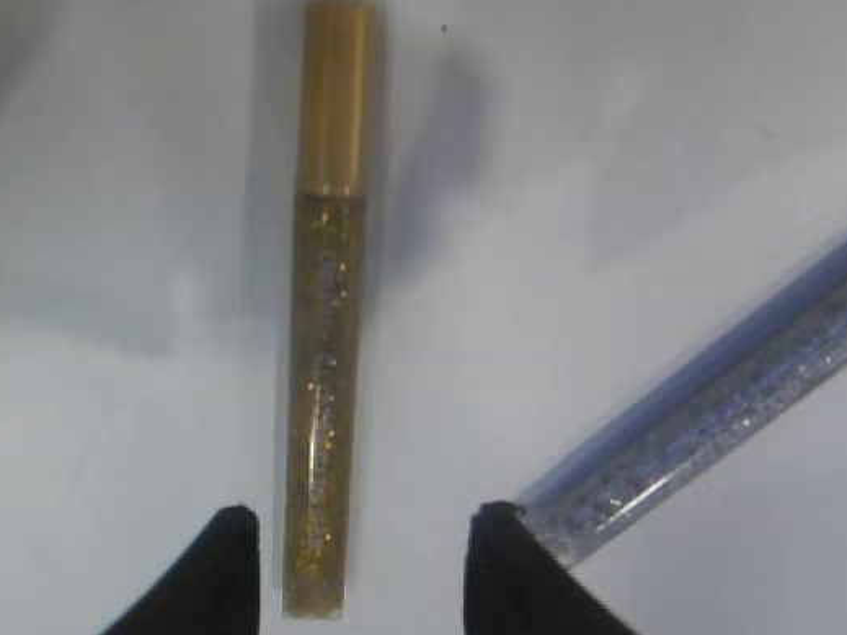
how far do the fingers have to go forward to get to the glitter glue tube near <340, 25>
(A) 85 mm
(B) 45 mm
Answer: B
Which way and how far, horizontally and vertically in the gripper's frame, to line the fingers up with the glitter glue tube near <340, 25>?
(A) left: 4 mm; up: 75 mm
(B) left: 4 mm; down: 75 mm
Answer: A
